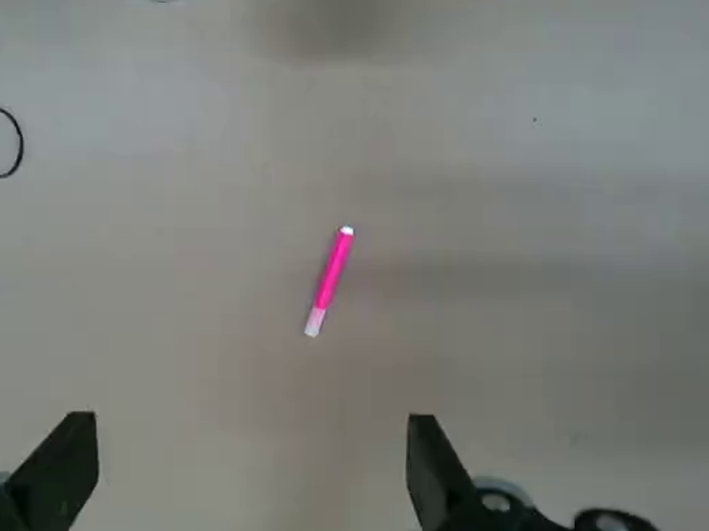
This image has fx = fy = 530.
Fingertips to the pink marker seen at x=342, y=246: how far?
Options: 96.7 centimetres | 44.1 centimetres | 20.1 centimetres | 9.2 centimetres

44.1 centimetres

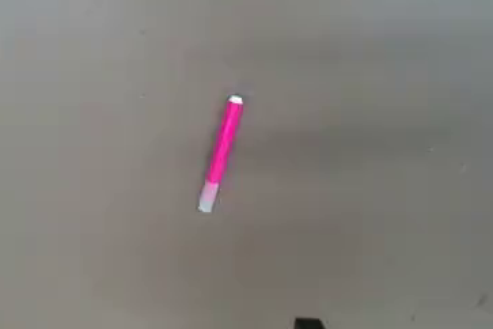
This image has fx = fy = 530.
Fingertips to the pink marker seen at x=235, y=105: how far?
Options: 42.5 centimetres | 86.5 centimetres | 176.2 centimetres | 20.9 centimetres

42.5 centimetres

